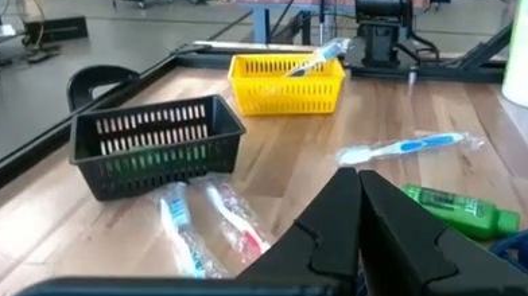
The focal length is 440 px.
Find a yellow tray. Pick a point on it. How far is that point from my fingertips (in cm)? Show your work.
Where the fingertips would meet: pixel (357, 197), depth ≈ 11.0 cm
Yellow tray: pixel (274, 94), depth ≈ 57.6 cm
Forward = object depth - fingertip depth = 57.6 - 11.0 = 46.6 cm
Right of the fingertips ≈ -6.6 cm
Down from the fingertips ≈ -5.4 cm
Total distance = sqrt(forward^2 + right^2 + down^2) = sqrt(46.6^2 + (-6.6)^2 + (-5.4)^2) = 47.4 cm
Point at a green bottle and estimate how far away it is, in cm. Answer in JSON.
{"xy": [485, 222], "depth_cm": 34.9}
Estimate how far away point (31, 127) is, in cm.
265.0
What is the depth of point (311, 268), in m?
0.061
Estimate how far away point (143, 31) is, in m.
4.400
